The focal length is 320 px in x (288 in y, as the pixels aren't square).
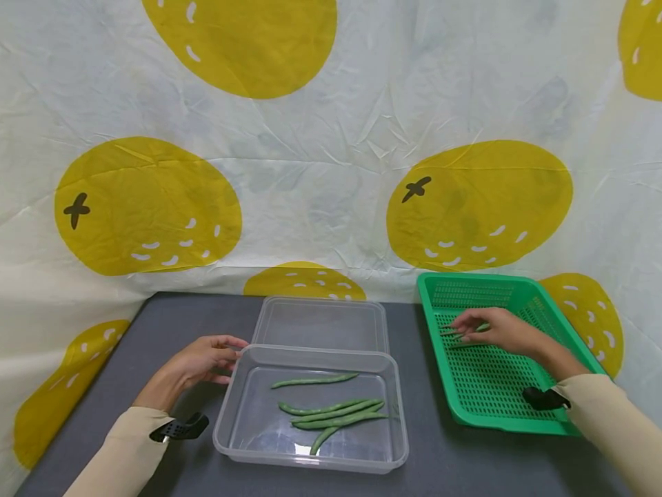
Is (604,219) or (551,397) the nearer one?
(551,397)

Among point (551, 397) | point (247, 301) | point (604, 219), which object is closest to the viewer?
point (551, 397)

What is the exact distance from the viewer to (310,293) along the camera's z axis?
791mm

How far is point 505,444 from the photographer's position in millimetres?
550

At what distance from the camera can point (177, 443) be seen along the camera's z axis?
1.733 ft

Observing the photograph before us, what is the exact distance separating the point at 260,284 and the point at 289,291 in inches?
2.86

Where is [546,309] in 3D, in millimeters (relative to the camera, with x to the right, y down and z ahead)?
(437, 137, 678)

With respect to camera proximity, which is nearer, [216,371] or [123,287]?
[216,371]

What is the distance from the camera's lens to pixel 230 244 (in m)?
0.69

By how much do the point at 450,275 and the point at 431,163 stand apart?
11.49 inches

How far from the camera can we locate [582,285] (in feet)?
2.36

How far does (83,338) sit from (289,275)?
408 mm

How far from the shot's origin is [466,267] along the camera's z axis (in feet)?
2.38

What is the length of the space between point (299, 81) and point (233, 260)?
1.398 ft

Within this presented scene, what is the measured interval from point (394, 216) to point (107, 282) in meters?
0.58

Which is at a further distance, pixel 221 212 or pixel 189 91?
pixel 221 212

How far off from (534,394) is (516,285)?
0.972ft

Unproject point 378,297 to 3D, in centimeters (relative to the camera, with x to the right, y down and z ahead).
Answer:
(11.2, 13.0, 77.7)

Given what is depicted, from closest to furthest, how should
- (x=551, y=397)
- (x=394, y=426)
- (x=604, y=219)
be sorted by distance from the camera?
(x=551, y=397) → (x=394, y=426) → (x=604, y=219)

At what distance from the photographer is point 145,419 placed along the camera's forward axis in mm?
416

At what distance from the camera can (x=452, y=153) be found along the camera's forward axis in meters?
0.55

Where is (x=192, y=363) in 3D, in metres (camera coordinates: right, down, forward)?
(-0.213, 0.195, 0.487)

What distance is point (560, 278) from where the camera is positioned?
724 mm
